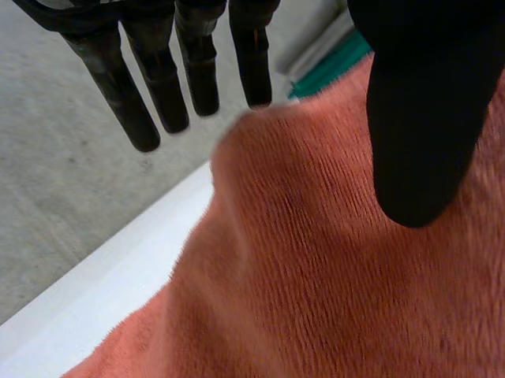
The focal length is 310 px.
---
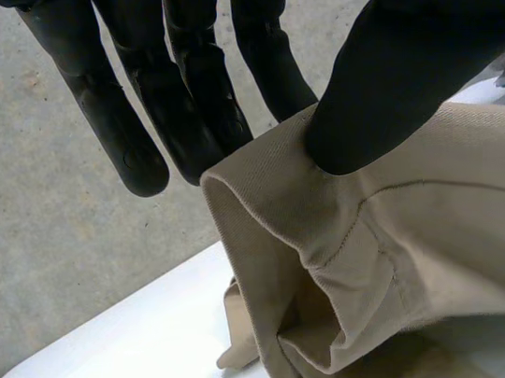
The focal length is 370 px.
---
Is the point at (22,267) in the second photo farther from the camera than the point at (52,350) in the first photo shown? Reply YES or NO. YES
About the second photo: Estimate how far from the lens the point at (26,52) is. ~59.5 cm
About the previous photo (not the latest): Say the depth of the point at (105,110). ~59.1 cm
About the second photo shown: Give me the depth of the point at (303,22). ~75.6 cm
